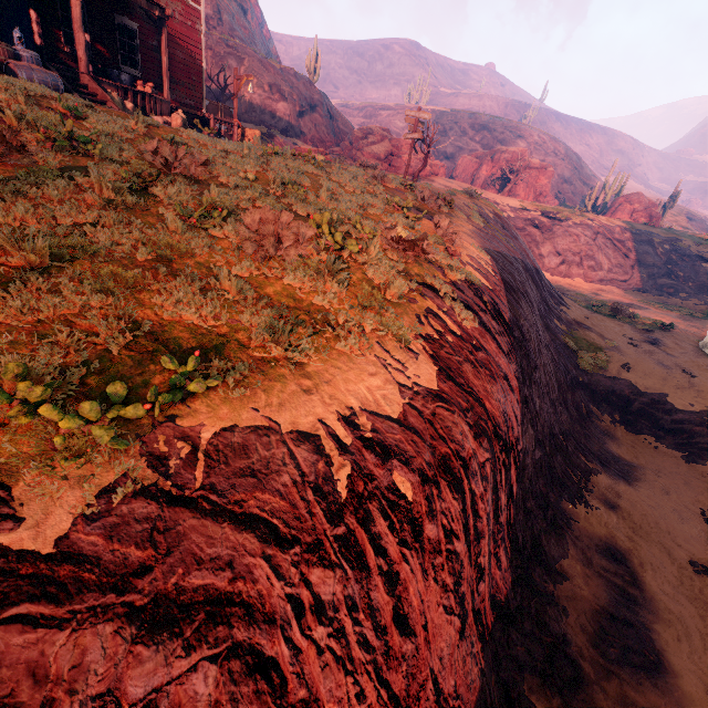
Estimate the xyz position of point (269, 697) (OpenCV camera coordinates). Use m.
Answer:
(-0.62, 2.52, 2.59)

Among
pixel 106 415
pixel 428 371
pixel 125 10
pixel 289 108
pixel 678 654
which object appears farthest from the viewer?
pixel 289 108

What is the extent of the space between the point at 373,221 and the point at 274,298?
16.3 feet

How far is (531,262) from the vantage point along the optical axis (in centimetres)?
1836

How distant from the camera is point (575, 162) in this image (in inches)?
2402

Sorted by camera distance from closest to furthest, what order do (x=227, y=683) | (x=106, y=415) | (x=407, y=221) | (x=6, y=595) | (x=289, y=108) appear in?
(x=6, y=595)
(x=227, y=683)
(x=106, y=415)
(x=407, y=221)
(x=289, y=108)

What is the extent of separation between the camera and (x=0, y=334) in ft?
10.1

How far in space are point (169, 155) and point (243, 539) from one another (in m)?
7.61

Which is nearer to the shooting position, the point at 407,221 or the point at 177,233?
the point at 177,233

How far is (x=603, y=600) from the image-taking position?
7.33 m

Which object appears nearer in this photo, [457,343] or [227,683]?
[227,683]

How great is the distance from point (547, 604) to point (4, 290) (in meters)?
9.49

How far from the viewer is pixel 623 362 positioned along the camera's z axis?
1525cm

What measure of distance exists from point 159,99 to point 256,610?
17591mm

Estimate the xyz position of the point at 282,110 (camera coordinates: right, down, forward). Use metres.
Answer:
(-6.43, -22.00, 31.92)

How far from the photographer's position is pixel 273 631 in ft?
8.77

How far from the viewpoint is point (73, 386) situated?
2.88 metres

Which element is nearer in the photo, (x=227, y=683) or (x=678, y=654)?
(x=227, y=683)

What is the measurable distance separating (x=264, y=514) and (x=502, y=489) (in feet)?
15.3

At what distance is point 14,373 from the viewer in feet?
8.31

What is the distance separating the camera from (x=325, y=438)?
11.8ft

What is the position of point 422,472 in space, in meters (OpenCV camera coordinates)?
(0.76, 1.33, 3.95)

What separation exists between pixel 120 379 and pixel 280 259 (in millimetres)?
3345
